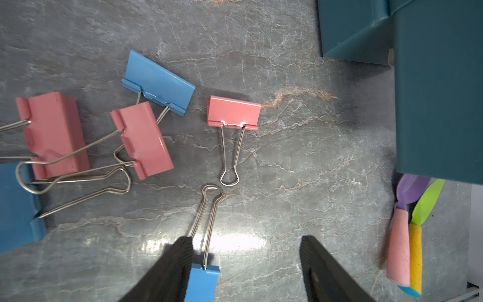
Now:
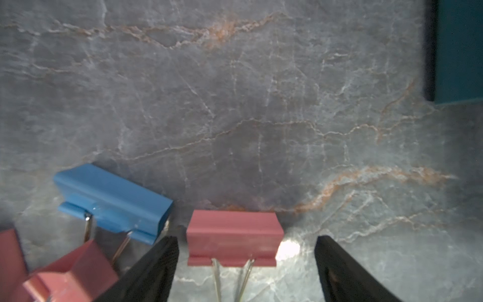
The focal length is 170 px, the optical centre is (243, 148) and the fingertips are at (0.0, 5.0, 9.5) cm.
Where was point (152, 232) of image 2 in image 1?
[183, 106]
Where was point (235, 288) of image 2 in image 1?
[232, 154]
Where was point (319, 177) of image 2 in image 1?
[274, 89]
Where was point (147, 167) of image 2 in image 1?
[176, 68]
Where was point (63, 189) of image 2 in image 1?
[127, 68]
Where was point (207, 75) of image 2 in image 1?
[212, 20]
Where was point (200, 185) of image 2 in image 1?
[209, 85]
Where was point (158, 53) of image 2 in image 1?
[183, 2]
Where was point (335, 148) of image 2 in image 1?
[281, 74]
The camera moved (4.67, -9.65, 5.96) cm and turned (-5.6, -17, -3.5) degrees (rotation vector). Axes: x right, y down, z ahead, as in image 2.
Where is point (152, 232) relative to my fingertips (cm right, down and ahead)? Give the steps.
Same point in image 1: (183, 106)
Lens distortion: small
With the camera's turn undone = (183, 106) rotated by (5.6, 17, 3.5) degrees = (238, 89)
Shift in y = 89 - 232 = -143 px
Pixels from centre = 89 - 148 = -59 px
Depth = (focal length * move down - pixels from centre * move ahead) / shift = (170 * (-9.65) - (-59) * 5.96) / (-143) = (-1640.5 - (-351.64)) / (-143) = -1288.86 / (-143) = 9.0 cm
Right of the camera: about -4.9 cm
Down from the camera: about 4.2 cm
Offset = (right, down, depth) - fingertips = (-4.9, 4.2, 9.0) - (0.0, 5.0, 9.5) = (-4.9, -0.8, -0.5) cm
Between the fingers? maybe
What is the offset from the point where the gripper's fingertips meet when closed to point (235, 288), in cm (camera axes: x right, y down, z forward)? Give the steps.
Same point in image 1: (232, 154)
Lens distortion: small
With the camera's turn undone = (232, 154) rotated by (5.6, 17, 3.5) degrees = (283, 138)
Shift in y = 138 - 288 = -150 px
Pixels from centre = 138 - 148 = -10 px
Depth = (focal length * move down - pixels from centre * move ahead) / shift = (170 * (-9.65) - (-10) * 5.96) / (-150) = (-1640.5 - (-59.6)) / (-150) = -1580.9 / (-150) = 10.5 cm
Right of the camera: about -0.5 cm
Down from the camera: about 8.1 cm
Offset = (right, down, depth) - fingertips = (-0.5, 8.1, 10.5) - (0.0, 5.0, 9.5) = (-0.5, 3.1, 1.0) cm
Between the fingers? no
